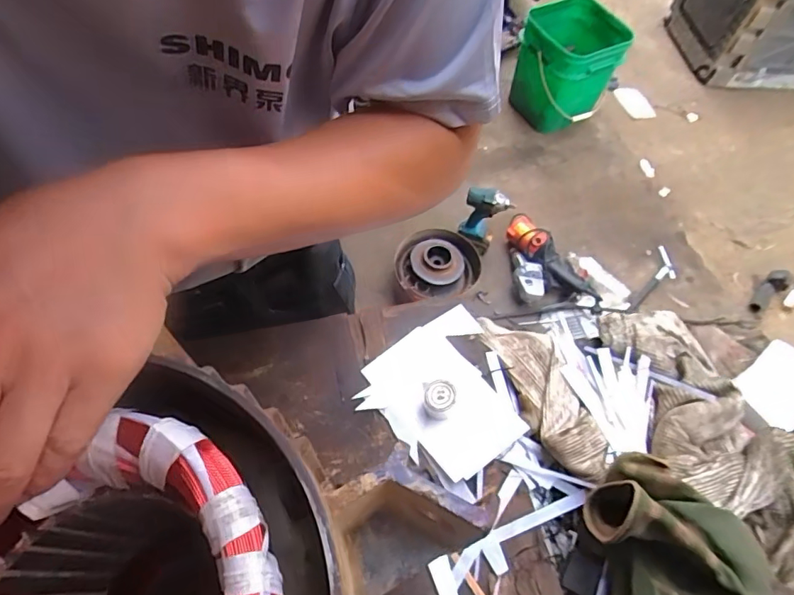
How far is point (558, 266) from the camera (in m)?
1.50
